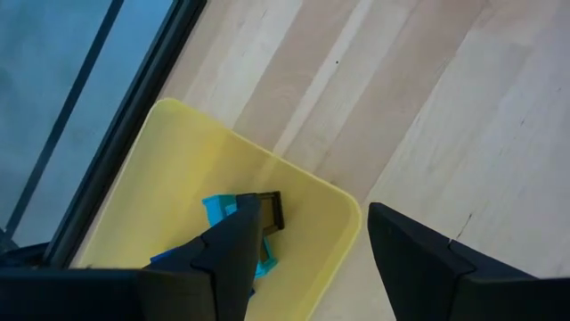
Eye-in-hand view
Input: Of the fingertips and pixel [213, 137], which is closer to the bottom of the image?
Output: The fingertips
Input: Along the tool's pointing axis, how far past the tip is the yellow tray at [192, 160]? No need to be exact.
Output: 18 centimeters
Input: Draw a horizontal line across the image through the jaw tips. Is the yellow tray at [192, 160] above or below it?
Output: Above
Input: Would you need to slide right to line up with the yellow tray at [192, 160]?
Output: No
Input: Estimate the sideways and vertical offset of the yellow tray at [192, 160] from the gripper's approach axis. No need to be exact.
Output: 11 centimeters to the left and 4 centimeters down
